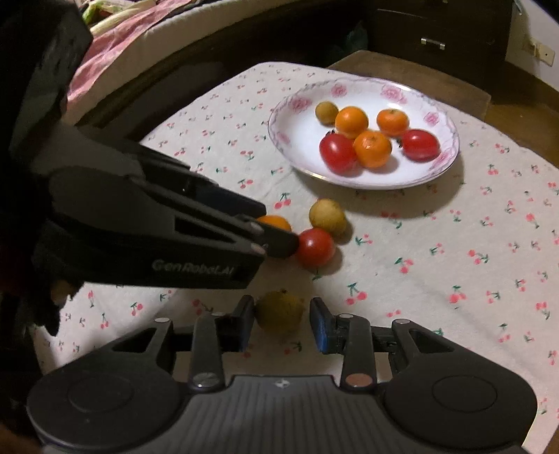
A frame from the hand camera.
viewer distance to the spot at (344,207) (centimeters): 21.4
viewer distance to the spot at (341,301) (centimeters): 17.7
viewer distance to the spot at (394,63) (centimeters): 36.7
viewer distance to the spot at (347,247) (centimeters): 19.6
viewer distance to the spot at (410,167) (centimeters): 21.3
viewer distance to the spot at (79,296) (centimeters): 22.3
